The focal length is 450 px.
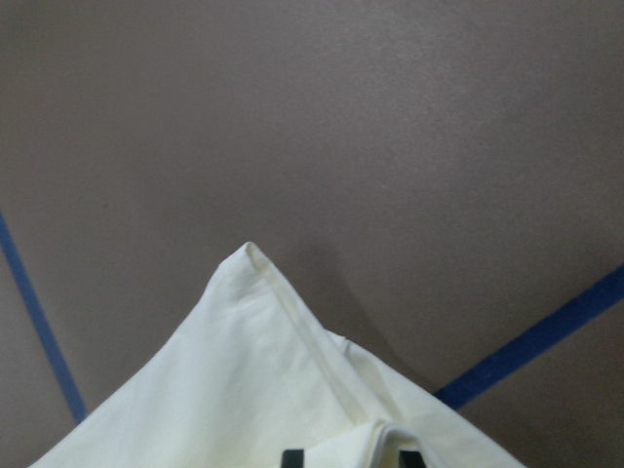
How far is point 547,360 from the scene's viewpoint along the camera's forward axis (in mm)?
173

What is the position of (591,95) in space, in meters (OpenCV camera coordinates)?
(0.115, -0.057, 0.186)

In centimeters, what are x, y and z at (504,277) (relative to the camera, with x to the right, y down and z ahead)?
(7.8, 1.8, 18.3)

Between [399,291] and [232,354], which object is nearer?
[399,291]

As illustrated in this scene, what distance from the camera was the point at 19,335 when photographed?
0.270 m

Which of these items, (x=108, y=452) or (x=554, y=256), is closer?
(x=554, y=256)

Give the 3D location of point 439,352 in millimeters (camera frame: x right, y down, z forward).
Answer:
(52, 50, 186)

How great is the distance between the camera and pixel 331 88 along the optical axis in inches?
8.83

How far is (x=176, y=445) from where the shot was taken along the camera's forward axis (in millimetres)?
217

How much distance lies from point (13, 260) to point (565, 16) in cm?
33.0

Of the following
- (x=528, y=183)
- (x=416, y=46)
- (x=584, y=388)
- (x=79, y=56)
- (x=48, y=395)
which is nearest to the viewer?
(x=584, y=388)

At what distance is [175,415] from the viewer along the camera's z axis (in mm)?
222

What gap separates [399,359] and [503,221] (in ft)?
0.237

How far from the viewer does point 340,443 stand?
16.5 cm

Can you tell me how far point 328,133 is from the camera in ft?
0.722

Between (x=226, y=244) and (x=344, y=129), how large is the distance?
8.3cm

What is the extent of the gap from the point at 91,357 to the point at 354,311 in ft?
0.503

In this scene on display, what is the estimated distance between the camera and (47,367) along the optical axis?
0.259 meters

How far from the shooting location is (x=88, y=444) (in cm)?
23.8

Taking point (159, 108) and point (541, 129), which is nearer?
point (541, 129)

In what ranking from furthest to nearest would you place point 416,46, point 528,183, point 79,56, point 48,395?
point 79,56, point 48,395, point 416,46, point 528,183

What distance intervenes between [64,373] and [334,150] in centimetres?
19.6

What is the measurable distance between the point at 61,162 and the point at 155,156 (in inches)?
2.84
